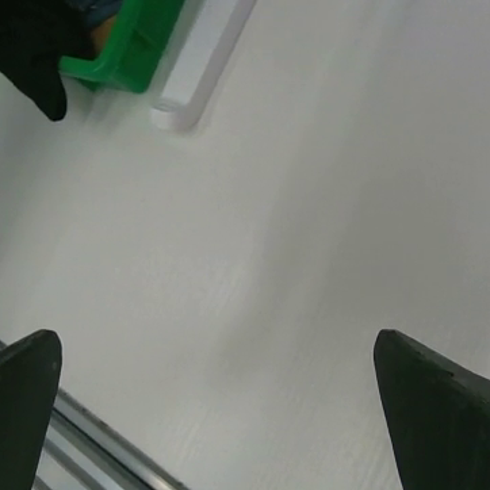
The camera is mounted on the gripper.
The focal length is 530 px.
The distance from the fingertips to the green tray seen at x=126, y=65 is thirteen inches.
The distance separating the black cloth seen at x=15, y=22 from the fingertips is sixteen inches.
